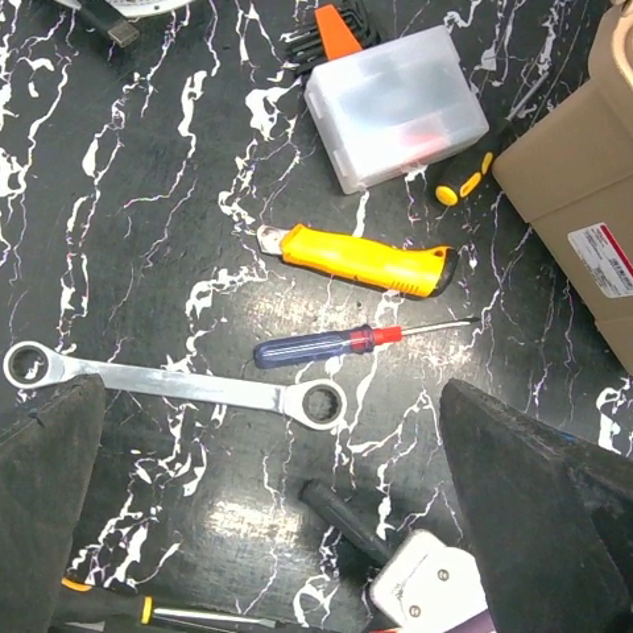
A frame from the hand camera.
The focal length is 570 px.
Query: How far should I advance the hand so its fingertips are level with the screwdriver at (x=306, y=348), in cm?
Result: Moving straight along its axis, the tool tip reaches the level of the screwdriver at (x=306, y=348) after 15.7 cm.
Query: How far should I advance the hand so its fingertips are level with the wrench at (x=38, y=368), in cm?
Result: Moving straight along its axis, the tool tip reaches the level of the wrench at (x=38, y=368) after 13.9 cm.
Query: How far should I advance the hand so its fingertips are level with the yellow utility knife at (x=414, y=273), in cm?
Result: Moving straight along its axis, the tool tip reaches the level of the yellow utility knife at (x=414, y=273) after 20.1 cm.
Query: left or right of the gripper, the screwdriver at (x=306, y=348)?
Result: With the gripper as reference, the screwdriver at (x=306, y=348) sits to the right.
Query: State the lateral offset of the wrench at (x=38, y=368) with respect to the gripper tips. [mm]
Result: The lateral offset of the wrench at (x=38, y=368) from the gripper fingertips is 159 mm left.
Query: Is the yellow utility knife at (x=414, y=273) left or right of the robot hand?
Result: The lateral correction needed for the yellow utility knife at (x=414, y=273) is to the right.
